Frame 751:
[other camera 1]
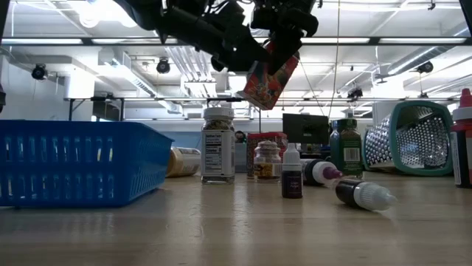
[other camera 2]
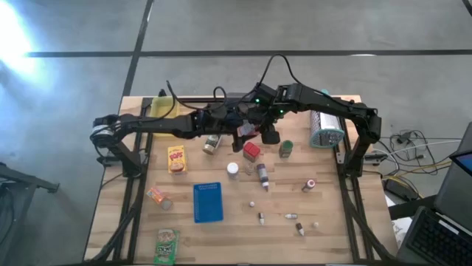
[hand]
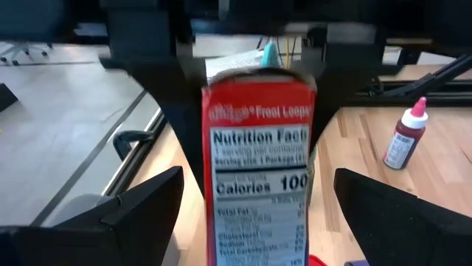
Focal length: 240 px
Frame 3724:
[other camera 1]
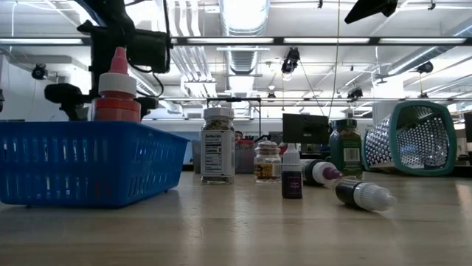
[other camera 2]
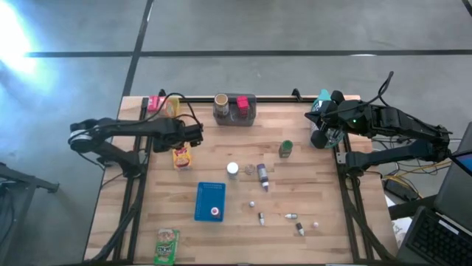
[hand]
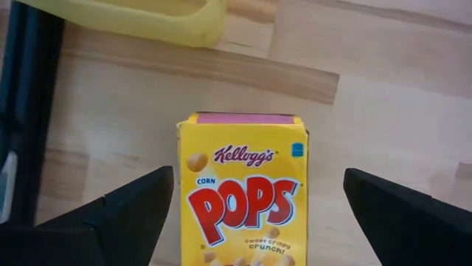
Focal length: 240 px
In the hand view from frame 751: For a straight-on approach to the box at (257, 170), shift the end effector 3 mm to the left and 15 mm up.
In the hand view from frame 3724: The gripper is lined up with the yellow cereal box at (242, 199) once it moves 8 mm to the left and 25 mm down.
